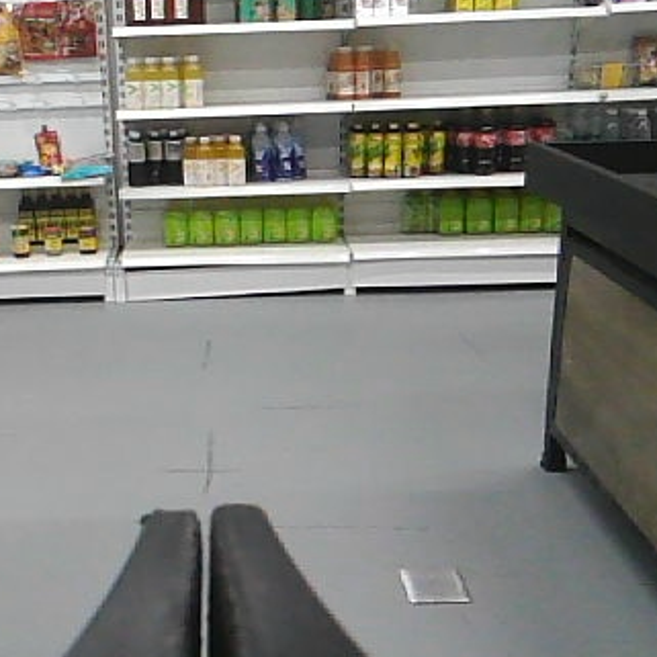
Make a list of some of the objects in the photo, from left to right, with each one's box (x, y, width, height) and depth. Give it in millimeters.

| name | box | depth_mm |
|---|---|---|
| snack bag | [18, 2, 41, 59] | 4060 |
| snack bag | [57, 0, 41, 59] | 4069 |
| white shelf | [119, 176, 233, 27] | 3935 |
| white shelf | [119, 242, 231, 28] | 3984 |
| green bottle | [438, 190, 27, 45] | 4060 |

